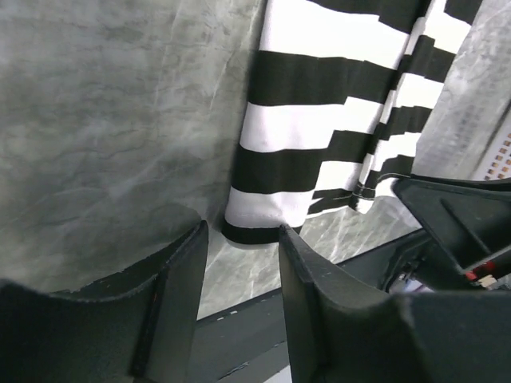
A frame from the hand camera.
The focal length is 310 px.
TCP to the striped cloth at <350, 72> along tool axis	5.9 cm
left or right the striped cloth at <350, 72>	right
